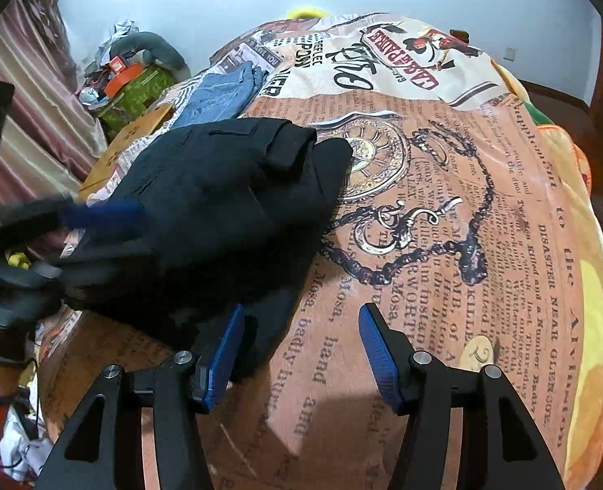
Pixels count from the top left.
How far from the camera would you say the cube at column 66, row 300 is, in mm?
I can't find the cube in this picture.
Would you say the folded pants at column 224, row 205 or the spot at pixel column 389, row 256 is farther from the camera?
the spot at pixel column 389, row 256
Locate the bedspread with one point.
column 450, row 263
